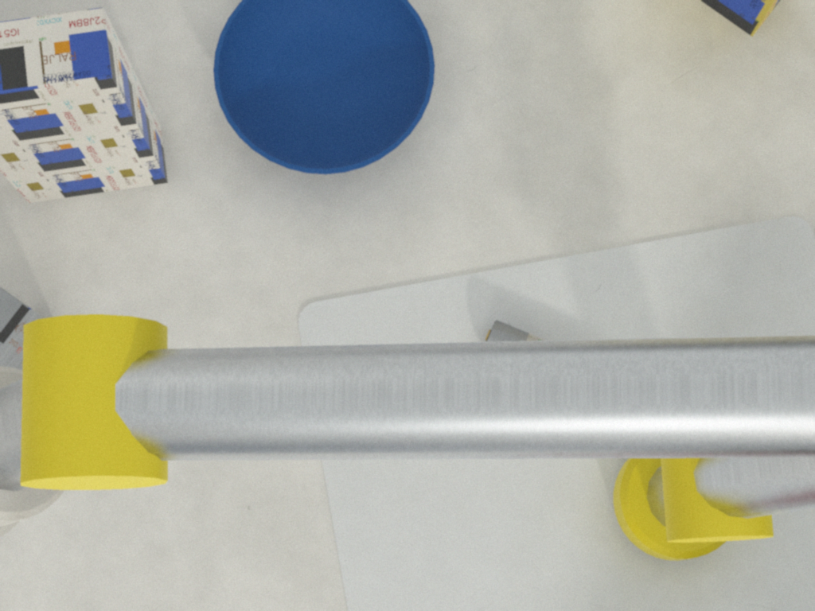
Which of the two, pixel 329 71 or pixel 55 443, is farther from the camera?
pixel 329 71

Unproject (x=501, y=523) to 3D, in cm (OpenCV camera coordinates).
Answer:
(5.6, 13.1, 85.7)

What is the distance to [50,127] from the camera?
78.1 centimetres

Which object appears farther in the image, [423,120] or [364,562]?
[423,120]

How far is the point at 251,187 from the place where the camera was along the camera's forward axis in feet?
2.96

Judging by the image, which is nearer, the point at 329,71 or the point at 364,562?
the point at 364,562

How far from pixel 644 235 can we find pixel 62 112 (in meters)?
0.36

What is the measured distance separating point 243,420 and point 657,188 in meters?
0.46

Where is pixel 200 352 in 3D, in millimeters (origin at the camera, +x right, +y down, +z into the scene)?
(-76, 17, 526)

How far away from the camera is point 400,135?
0.88 m

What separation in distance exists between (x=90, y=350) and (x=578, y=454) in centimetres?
17.9

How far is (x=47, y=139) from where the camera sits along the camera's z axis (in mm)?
797

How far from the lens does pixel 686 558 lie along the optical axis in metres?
0.82

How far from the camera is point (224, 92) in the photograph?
884 millimetres

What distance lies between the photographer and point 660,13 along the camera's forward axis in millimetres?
930

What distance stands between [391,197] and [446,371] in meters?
0.42

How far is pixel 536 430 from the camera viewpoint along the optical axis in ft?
1.60
